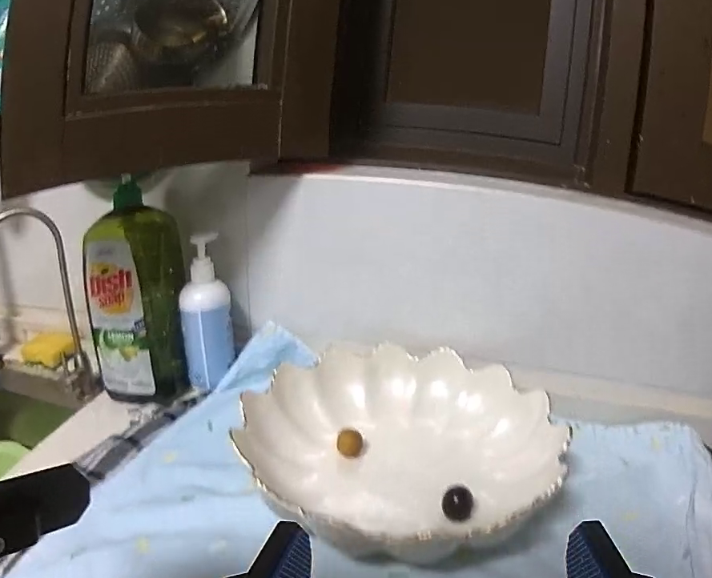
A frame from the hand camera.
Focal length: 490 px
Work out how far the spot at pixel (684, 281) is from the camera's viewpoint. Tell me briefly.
Approximately 43.6 cm.
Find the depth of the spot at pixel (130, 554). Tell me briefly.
Roughly 31.8 cm.
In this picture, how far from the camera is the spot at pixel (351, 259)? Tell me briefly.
Roughly 54.1 cm from the viewpoint.
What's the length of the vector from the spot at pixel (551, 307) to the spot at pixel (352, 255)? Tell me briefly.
About 21.9 cm, straight-line.
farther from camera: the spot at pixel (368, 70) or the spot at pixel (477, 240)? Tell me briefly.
I'd go with the spot at pixel (368, 70).
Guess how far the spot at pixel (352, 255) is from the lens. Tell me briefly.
About 53.9 cm.
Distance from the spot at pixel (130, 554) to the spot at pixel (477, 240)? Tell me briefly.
Just about 43.2 cm.
